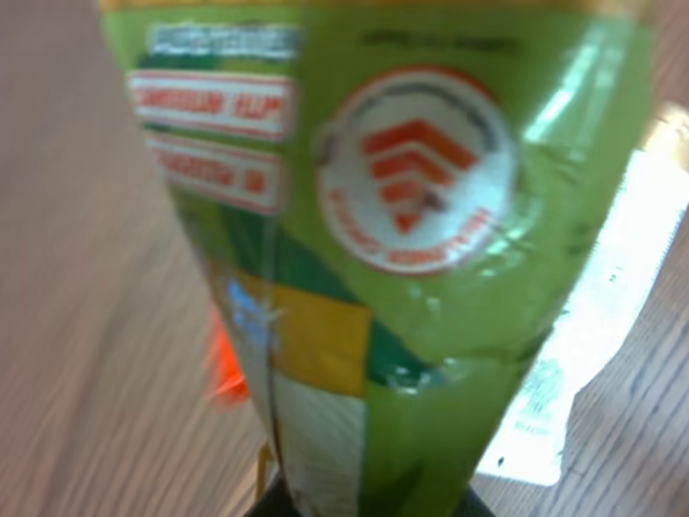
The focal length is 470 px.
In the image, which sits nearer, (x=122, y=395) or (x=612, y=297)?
(x=612, y=297)

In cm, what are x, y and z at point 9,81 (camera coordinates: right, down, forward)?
(-17.3, -9.2, 24.8)

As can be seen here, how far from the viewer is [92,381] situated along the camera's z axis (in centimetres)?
27.0

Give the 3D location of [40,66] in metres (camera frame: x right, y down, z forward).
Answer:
(-0.156, -0.099, 0.247)

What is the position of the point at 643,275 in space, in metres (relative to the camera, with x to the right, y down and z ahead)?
(0.142, 0.008, 0.212)

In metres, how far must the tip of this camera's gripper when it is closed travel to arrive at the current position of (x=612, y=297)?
0.17

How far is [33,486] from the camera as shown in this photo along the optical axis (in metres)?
0.28

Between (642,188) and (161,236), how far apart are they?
0.24 meters

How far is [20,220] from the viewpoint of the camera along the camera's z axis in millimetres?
259

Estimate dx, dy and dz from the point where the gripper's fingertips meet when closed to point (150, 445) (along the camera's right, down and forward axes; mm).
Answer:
(-117, 74, 180)

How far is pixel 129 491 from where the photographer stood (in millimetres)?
280

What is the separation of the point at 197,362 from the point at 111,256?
7.5cm

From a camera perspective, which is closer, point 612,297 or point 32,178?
point 612,297

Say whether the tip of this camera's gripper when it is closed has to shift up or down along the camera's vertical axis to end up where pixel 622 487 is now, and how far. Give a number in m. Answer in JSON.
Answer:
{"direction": "down", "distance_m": 0.104}

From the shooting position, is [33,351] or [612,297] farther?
[33,351]

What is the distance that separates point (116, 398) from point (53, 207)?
0.11 m

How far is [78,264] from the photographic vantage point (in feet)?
0.86

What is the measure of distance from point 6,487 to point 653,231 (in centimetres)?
37.8

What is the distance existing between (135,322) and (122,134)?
0.10m

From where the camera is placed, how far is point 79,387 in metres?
0.27

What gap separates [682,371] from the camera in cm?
25.9

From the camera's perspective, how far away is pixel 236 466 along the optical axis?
0.903 feet

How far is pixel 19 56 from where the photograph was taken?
0.25 m

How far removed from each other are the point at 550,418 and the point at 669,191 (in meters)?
0.12

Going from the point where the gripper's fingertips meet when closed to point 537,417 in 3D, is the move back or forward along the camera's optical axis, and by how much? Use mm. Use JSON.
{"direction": "forward", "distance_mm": 138}
